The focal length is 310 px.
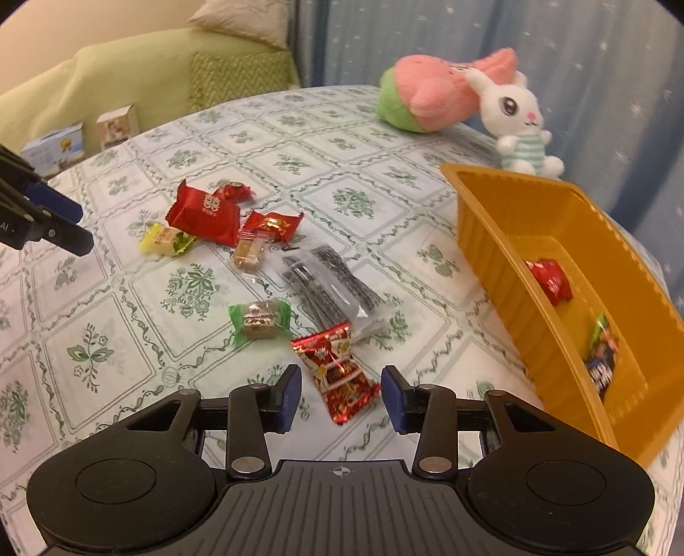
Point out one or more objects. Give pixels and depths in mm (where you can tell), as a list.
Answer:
- orange tray (492, 240)
- shiny red candy (337, 371): 169 mm
- counter (128, 308): 191 mm
- tablecloth (342, 141): 389 mm

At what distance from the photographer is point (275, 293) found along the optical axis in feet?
0.72

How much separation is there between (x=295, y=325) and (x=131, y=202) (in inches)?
8.84

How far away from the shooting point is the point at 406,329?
214 mm

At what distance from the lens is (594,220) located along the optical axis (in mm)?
265

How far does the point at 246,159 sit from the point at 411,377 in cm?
29.5

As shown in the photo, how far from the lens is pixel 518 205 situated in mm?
280

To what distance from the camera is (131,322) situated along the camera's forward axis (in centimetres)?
18.4

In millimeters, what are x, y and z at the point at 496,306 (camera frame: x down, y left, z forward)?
(8, -123, 233)

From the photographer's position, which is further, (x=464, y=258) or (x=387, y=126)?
(x=387, y=126)

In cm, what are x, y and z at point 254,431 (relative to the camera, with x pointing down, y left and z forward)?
(3.2, 2.0, 6.9)

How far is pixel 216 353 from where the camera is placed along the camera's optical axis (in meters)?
0.18

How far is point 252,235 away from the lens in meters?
0.24

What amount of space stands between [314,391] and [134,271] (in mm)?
168

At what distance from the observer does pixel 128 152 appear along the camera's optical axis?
330 mm

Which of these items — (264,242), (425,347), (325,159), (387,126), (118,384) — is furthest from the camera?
(387,126)

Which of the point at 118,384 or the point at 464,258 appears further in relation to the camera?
the point at 464,258

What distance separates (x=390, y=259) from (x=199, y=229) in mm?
153
